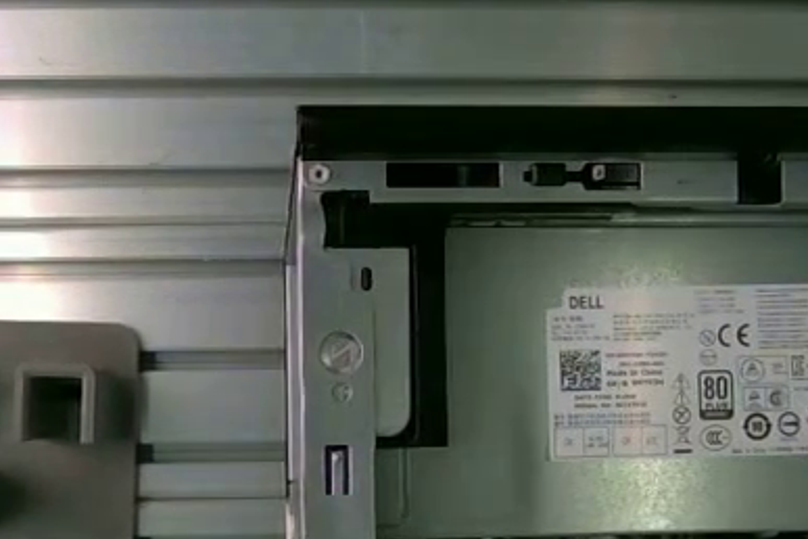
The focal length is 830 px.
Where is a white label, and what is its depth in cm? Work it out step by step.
Location: (740, 368)
Opposite edges: (699, 288), (703, 457)
Apparent size = √((703 - 699)² + (457 - 288)²) = 169 px
Real size ≈ 4.2 cm
Distance from the camera = focal length × real size / apparent size = 830 × 4.2 / 169 = 20.6 cm
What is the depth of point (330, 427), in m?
0.19
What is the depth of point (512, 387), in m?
0.20
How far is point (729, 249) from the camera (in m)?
0.20
